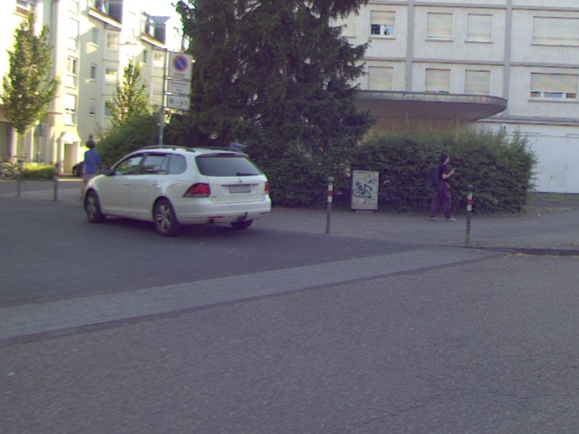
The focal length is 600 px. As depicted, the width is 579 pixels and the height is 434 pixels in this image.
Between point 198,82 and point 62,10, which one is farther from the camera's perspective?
point 62,10

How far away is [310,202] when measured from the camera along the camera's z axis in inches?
674

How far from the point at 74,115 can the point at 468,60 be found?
3156 centimetres

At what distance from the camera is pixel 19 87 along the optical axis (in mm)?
34869

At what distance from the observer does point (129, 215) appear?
12.8 m

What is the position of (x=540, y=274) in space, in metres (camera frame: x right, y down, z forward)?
(3.35, 0.76, 7.73)

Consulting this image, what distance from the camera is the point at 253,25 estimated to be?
1642 centimetres

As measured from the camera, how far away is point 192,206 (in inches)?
403

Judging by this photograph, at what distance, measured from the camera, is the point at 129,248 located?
9151 millimetres

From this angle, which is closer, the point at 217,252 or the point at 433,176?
the point at 217,252

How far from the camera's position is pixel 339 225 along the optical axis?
39.5ft

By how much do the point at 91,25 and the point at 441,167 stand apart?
4328 cm

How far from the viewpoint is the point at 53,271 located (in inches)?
299

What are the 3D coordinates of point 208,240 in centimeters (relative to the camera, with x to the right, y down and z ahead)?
(-123, 34, 993)

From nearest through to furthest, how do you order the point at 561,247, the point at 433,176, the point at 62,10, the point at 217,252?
1. the point at 217,252
2. the point at 561,247
3. the point at 433,176
4. the point at 62,10

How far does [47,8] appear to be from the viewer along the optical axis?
45.3 m

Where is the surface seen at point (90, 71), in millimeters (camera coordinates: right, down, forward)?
(-15701, -11383, 51408)

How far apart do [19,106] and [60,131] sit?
12.3 m

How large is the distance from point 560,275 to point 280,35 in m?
11.8

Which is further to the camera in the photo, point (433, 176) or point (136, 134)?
point (136, 134)

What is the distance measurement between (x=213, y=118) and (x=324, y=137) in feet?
9.98

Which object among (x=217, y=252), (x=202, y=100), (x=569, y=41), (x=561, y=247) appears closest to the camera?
(x=217, y=252)

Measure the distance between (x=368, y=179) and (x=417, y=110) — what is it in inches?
588
